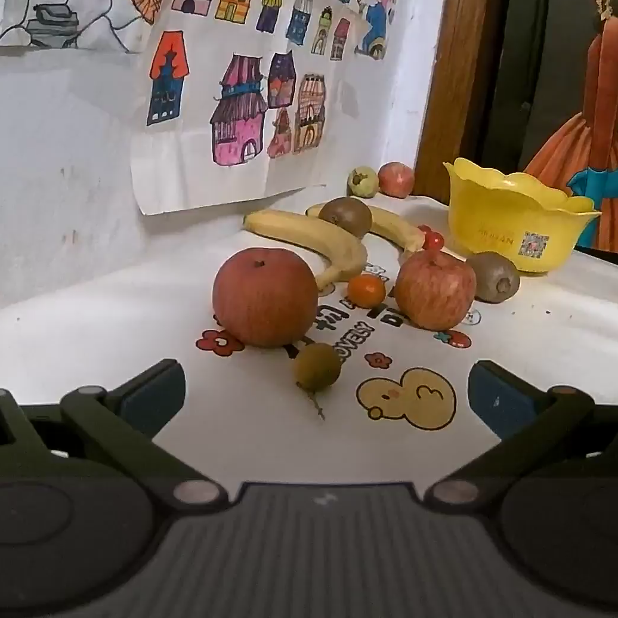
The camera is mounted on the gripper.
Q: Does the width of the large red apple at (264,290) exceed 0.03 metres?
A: Yes
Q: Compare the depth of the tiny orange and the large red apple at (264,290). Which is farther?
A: tiny orange
